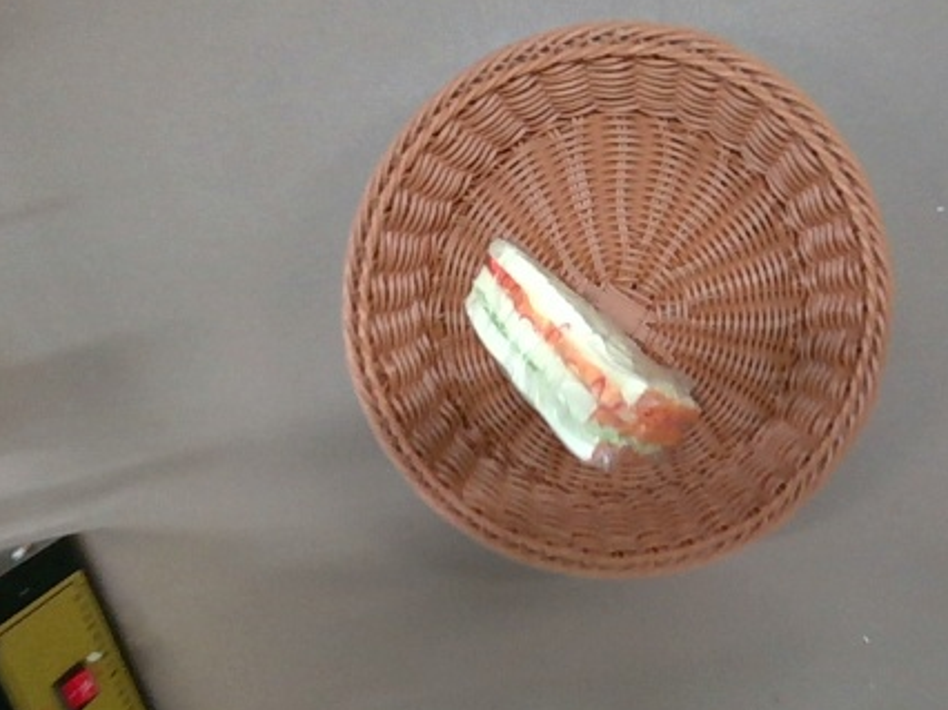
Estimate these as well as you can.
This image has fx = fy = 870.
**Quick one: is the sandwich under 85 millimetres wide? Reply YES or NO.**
YES

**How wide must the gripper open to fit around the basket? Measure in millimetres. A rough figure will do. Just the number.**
288

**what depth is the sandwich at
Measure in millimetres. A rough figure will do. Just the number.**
416

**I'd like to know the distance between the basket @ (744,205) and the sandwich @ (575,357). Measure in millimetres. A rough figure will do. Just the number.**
149

